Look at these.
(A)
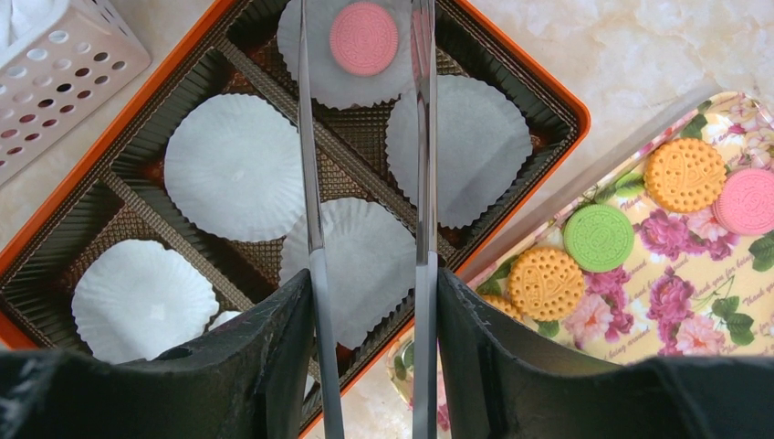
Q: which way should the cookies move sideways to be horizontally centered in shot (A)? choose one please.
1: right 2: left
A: 2
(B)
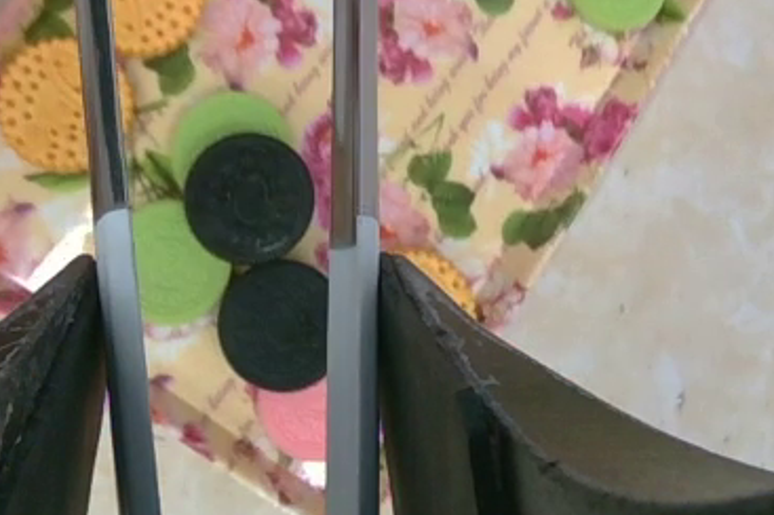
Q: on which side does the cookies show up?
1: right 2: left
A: 2
